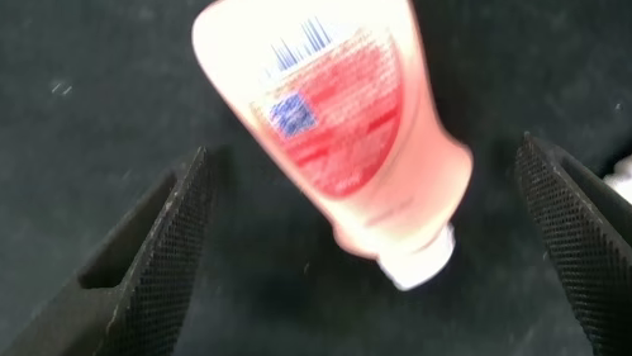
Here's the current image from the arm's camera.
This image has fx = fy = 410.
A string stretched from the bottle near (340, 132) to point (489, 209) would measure 8.6 cm.
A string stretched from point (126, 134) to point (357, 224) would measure 8.3 cm.
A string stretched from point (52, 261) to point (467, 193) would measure 16.6 cm.
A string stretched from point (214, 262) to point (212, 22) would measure 10.3 cm.
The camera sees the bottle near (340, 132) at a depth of 10.6 cm.
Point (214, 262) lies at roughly 16.9 cm from the camera.
